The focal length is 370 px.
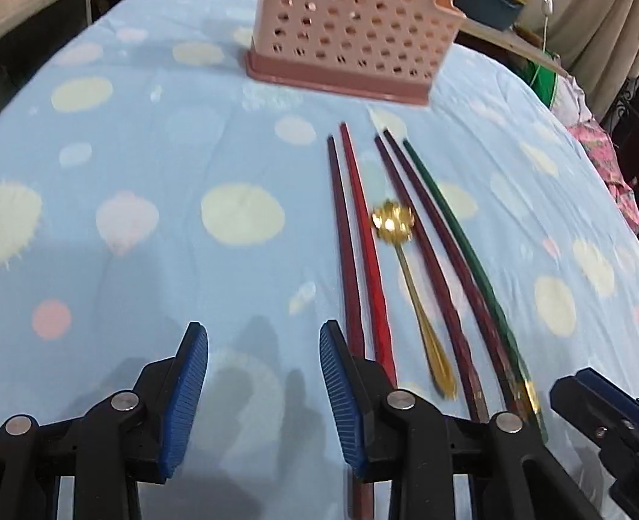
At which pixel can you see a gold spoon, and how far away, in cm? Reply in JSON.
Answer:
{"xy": [412, 300], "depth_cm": 19.4}

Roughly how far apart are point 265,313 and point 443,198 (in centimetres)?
15.5

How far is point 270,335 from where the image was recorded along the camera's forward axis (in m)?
0.162

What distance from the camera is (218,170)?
0.212 m

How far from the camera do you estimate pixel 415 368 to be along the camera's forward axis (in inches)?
6.72

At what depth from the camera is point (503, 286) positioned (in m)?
0.219

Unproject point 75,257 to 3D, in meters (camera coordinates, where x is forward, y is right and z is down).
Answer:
(0.153, -0.119, 0.001)

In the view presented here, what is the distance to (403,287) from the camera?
19.8cm

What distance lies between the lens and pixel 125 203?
0.180 m

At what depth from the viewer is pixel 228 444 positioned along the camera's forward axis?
12.9 cm

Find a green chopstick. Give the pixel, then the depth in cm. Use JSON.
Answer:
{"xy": [475, 259], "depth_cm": 22.0}

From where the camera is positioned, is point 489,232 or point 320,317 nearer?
point 320,317

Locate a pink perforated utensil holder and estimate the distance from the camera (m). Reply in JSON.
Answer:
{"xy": [351, 18], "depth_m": 0.252}

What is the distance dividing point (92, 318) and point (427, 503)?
0.149 metres

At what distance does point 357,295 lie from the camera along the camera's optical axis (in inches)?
7.23

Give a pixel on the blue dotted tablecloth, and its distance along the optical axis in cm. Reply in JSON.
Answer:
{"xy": [140, 216], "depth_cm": 17.7}

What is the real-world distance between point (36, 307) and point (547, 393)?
0.276 meters

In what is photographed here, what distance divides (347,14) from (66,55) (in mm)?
270

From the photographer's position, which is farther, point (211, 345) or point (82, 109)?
point (82, 109)

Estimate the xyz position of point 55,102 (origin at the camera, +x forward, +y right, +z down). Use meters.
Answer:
(0.214, -0.202, -0.122)

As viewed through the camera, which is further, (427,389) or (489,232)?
(489,232)
